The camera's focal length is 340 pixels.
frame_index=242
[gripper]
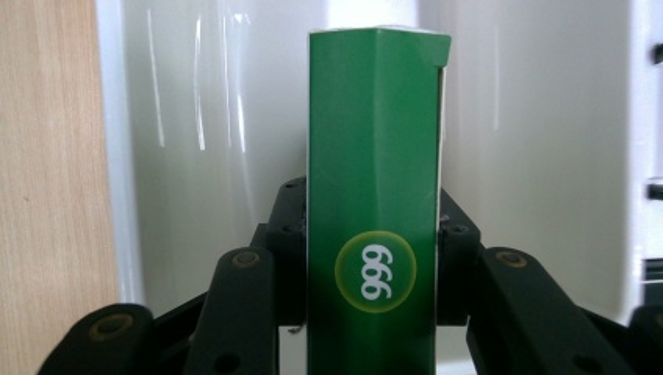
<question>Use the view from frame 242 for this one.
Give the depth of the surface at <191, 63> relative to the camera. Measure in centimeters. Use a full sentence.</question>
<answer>The distance from the camera to the surface at <191, 63> is 21.4 centimeters.</answer>
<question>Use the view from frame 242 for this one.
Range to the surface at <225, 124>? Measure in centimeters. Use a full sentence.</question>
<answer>Relative to the camera, the surface at <225, 124> sits at a depth of 22.0 centimeters.</answer>
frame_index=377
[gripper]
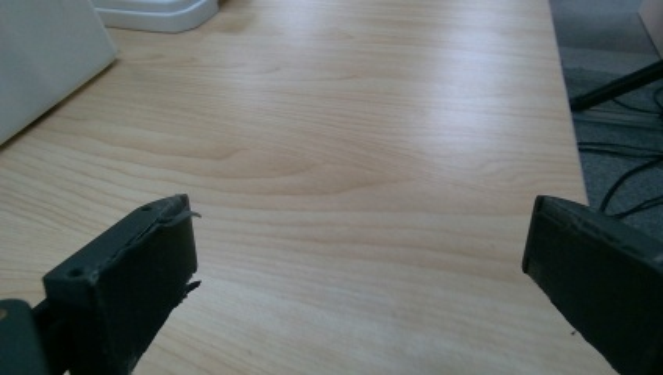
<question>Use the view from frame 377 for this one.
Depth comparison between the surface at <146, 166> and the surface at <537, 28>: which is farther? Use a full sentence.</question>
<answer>Of the surface at <146, 166> and the surface at <537, 28>, the one with the larger depth is the surface at <537, 28>.</answer>
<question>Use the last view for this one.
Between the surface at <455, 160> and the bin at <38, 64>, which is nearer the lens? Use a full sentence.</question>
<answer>The nearer to the camera, of the bin at <38, 64> and the surface at <455, 160>, is the surface at <455, 160>.</answer>
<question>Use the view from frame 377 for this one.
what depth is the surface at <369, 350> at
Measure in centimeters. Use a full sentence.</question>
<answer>The surface at <369, 350> has a depth from the camera of 13.6 centimeters.</answer>
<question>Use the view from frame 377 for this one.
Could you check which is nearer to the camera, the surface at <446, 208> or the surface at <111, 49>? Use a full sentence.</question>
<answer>For the surface at <446, 208> versus the surface at <111, 49>, closer to the camera is the surface at <446, 208>.</answer>
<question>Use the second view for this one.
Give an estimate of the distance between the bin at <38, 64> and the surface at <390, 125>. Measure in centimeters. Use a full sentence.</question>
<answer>Measured in 3D, the distance from the bin at <38, 64> to the surface at <390, 125> is 25.6 centimeters.</answer>
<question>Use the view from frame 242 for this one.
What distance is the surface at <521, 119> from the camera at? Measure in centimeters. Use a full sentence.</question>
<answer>In camera coordinates, the surface at <521, 119> has a depth of 23.4 centimeters.</answer>
